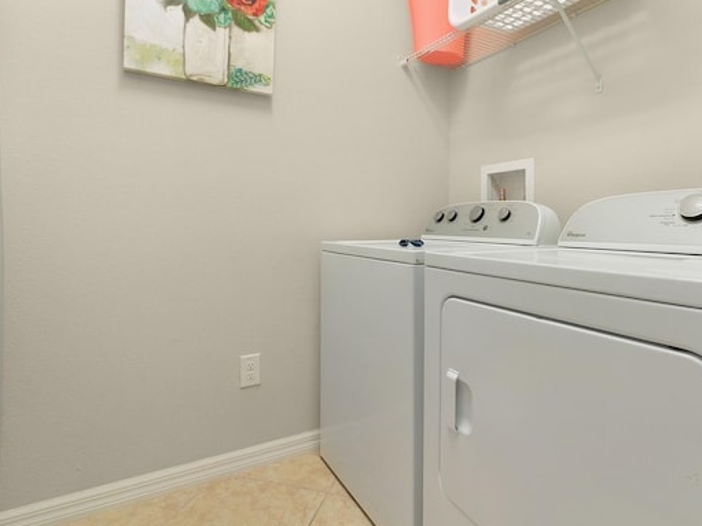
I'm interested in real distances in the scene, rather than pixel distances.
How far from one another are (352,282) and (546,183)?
81 cm

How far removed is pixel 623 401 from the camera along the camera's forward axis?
58 cm

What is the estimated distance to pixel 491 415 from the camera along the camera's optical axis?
0.81 metres

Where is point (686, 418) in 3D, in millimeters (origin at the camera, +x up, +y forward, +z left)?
(-195, 518, -422)

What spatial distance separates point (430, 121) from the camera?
1.88 m

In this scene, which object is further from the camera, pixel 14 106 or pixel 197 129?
pixel 197 129

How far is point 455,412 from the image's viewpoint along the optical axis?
0.90 m

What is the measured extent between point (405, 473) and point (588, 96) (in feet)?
4.26

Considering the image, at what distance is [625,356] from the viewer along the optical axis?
58 centimetres

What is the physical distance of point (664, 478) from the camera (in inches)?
21.4

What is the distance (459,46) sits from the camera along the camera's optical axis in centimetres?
172

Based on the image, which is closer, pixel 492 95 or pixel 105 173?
pixel 105 173

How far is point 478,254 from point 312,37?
117cm

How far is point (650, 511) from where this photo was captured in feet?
1.83

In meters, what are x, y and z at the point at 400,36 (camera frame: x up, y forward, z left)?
(0.98, 1.78, -0.22)

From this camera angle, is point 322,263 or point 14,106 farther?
point 322,263

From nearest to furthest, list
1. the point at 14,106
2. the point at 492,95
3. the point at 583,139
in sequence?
1. the point at 14,106
2. the point at 583,139
3. the point at 492,95

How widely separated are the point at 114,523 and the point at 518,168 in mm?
1805

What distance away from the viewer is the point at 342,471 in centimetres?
144

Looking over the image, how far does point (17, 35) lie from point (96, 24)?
0.66 ft

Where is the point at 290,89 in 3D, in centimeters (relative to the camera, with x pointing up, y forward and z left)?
(65, 155, 22)

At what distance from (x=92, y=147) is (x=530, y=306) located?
50.3 inches

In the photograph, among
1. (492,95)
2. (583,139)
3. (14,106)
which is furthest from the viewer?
(492,95)
